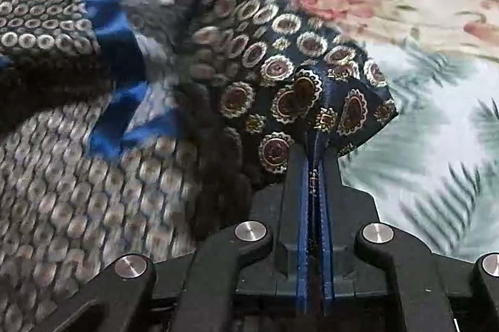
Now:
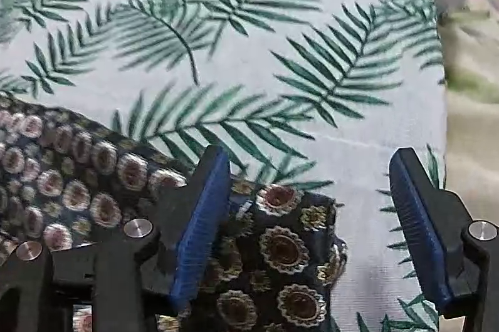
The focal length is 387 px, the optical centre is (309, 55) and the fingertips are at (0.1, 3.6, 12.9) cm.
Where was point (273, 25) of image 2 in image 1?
[384, 188]
